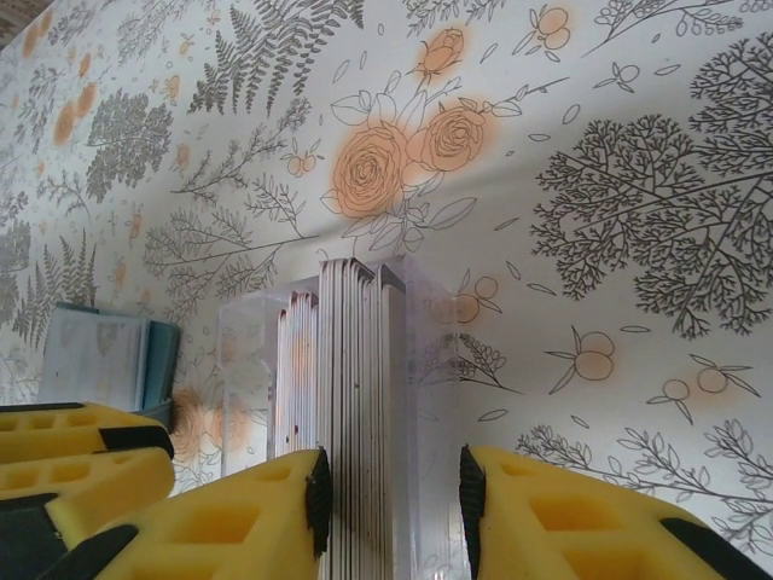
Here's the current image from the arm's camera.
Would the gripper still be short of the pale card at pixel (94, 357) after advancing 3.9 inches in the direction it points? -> yes
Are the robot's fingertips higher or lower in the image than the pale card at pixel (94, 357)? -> lower
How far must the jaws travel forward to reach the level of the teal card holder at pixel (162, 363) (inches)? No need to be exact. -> 6 inches
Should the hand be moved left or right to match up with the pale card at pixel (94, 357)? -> left
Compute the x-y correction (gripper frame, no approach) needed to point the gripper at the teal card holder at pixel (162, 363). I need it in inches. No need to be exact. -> 5 inches to the left; 3 inches down
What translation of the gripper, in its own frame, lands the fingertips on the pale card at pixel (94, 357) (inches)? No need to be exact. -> 7 inches to the left; 4 inches down; 7 inches forward
